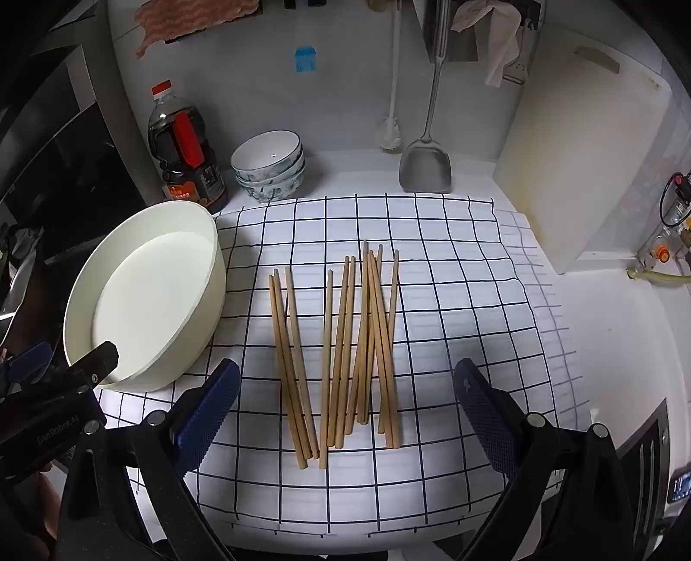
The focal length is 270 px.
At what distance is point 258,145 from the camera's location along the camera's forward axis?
0.378 metres

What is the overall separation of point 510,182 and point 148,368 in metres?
0.644

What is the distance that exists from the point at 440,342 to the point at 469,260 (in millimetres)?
140

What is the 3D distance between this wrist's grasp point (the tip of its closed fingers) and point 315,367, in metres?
0.163

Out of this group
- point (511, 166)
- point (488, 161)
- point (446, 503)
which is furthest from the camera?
point (488, 161)

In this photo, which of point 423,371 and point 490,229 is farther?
point 490,229

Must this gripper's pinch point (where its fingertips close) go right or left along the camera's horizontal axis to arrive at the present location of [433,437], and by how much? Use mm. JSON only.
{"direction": "right", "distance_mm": 88}

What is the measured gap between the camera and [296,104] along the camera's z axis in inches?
14.23

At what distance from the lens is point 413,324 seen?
12.16 inches

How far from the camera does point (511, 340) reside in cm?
29.2

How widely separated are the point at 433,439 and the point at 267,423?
0.174 meters

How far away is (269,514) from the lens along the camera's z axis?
18.8cm

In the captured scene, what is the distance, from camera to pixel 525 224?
389 mm

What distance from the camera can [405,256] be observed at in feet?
1.189

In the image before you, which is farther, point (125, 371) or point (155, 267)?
point (155, 267)

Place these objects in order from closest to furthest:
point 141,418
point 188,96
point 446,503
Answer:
point 446,503 → point 141,418 → point 188,96

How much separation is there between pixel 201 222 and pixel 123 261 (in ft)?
0.611

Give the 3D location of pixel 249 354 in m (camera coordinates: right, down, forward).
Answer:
(-0.112, 0.070, 0.288)

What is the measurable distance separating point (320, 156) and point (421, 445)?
48.5 centimetres

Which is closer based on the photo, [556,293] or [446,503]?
[446,503]

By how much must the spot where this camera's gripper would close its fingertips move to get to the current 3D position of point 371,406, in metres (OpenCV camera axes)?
(0.024, 0.080, 0.130)

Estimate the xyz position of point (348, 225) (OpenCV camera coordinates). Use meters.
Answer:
(0.002, -0.102, 0.387)

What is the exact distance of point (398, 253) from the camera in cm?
36.2

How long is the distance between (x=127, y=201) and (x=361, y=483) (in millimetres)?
597

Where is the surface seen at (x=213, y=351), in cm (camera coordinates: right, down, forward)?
(-16.1, 6.9, 28.8)

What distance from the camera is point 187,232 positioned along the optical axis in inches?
14.32

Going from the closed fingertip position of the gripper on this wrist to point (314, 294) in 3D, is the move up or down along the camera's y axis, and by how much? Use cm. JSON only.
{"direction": "up", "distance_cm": 3.7}
